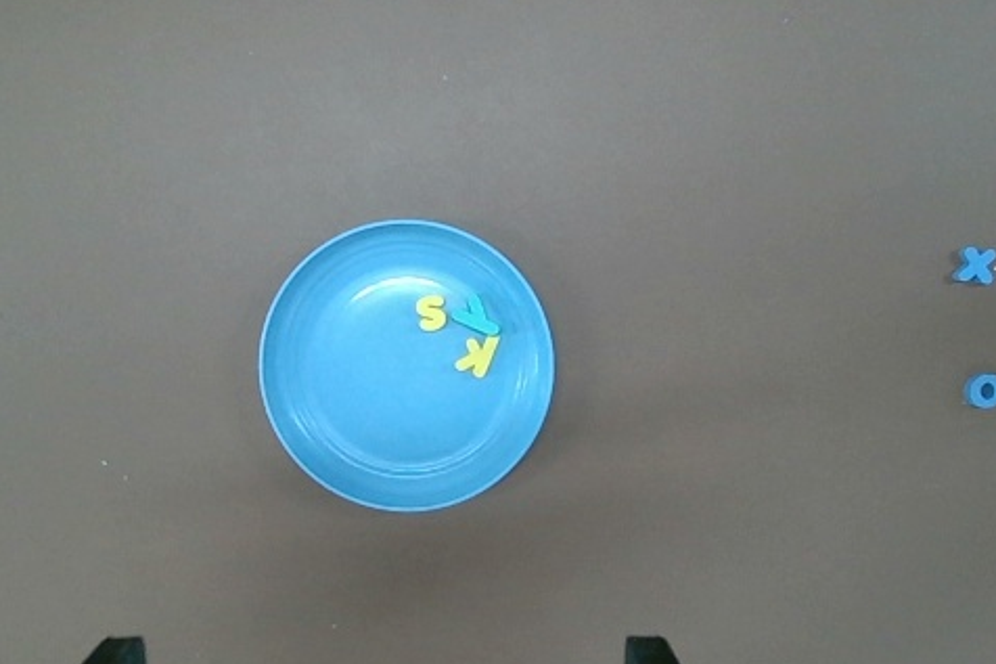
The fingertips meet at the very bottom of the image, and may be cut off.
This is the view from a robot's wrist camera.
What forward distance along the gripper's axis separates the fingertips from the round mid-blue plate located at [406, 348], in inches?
Counting only the direction the gripper points, the round mid-blue plate located at [406, 348] is ahead of the jaw tips by 15.7 in.
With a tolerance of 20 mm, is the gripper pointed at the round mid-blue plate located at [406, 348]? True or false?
false
